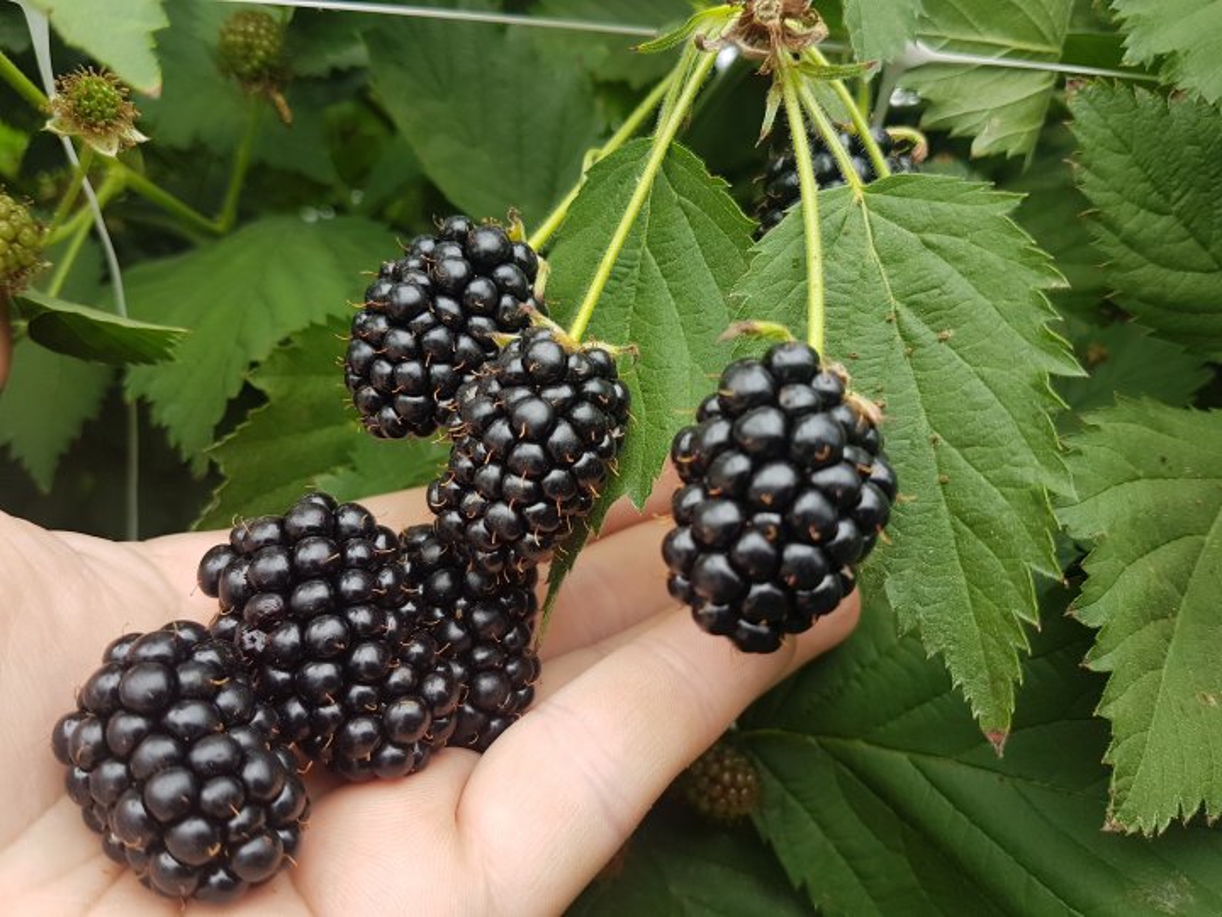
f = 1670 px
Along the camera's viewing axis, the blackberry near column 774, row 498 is 7.3 inches out.
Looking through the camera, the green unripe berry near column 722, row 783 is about 11.1 inches away.
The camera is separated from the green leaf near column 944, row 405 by 8.5 inches.
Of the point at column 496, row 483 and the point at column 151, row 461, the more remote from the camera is the point at column 151, row 461.
